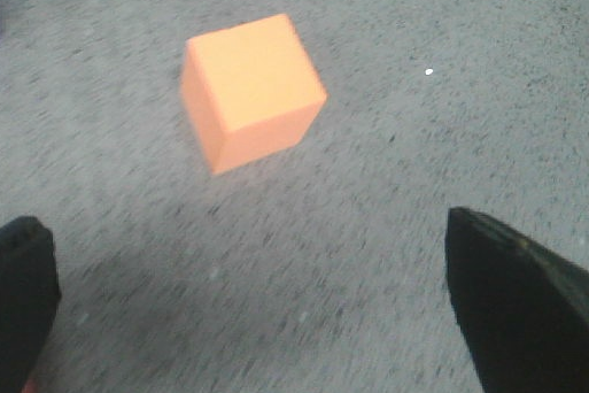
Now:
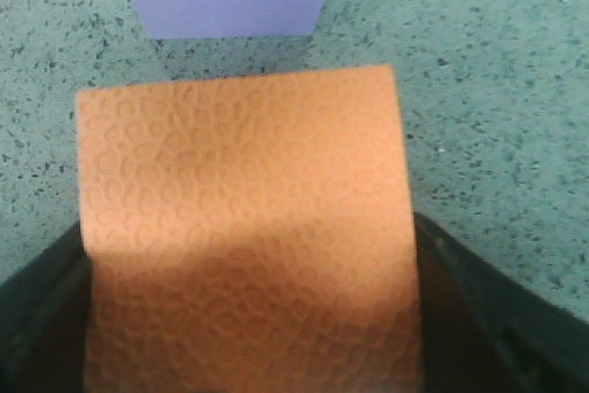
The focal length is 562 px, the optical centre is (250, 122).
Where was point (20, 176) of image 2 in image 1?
out of view
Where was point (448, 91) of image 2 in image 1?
[68, 59]
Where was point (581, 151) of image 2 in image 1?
[146, 77]
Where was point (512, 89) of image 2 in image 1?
[105, 53]
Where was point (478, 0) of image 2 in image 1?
[81, 11]
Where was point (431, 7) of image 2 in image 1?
[54, 18]
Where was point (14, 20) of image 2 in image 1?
out of view
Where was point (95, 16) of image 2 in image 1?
out of view
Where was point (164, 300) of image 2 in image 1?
out of view
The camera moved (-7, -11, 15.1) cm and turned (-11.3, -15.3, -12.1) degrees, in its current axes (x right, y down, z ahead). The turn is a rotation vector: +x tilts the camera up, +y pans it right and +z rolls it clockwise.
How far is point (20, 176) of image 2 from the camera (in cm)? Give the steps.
Same point in image 1: out of view, so can't triangulate
Estimated depth ≈ 19.1 cm
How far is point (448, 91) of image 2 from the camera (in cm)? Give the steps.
Same point in image 1: (68, 59)
Lens distortion: small
Without the rotation = (68, 59) rotated by (11.3, 15.3, 12.1) degrees = (248, -73)
Shift in x = 248 - 448 = -200 px
Pixels from centre = 248 - 250 = -2 px
Depth = (focal length * move right - pixels from centre * move ahead) / shift = (562 * (-7) - (-2) * 15.1) / (-200) = (-3934 - (-30.2)) / (-200) = -3903.8 / (-200) = 19.5 cm
